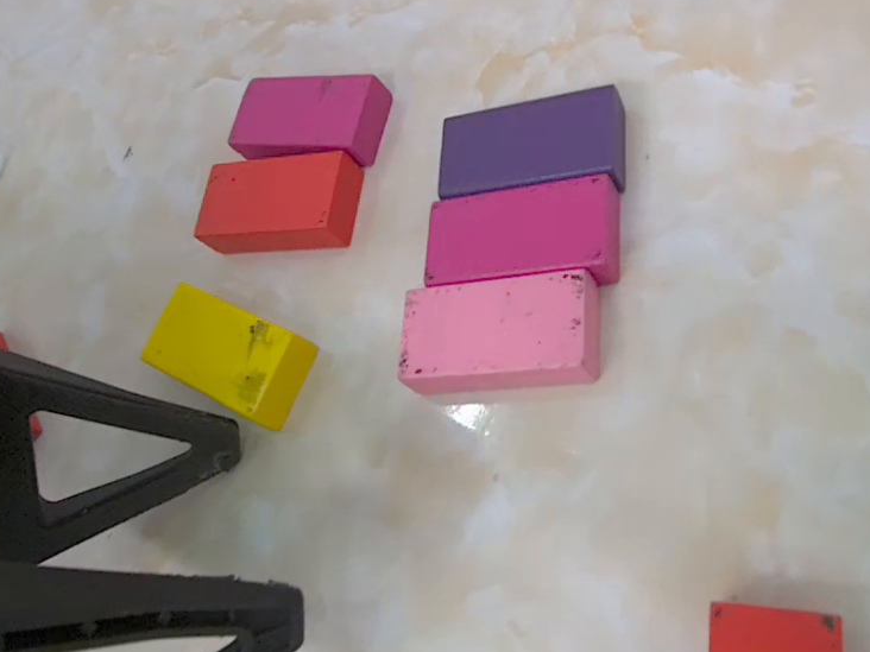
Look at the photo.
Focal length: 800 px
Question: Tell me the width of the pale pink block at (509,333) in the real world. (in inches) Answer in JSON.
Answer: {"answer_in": 1.2}

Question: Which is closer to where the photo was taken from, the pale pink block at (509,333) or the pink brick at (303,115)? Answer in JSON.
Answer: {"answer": "pale pink block"}

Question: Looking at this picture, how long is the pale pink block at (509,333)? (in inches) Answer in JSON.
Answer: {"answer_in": 2.4}

